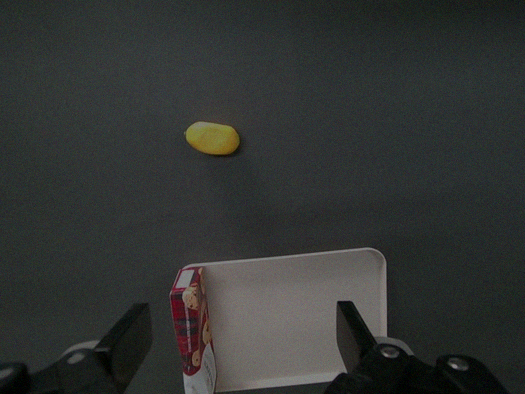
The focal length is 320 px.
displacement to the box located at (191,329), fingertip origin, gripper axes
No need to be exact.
10 centimetres left, 20 centimetres down, 30 centimetres forward

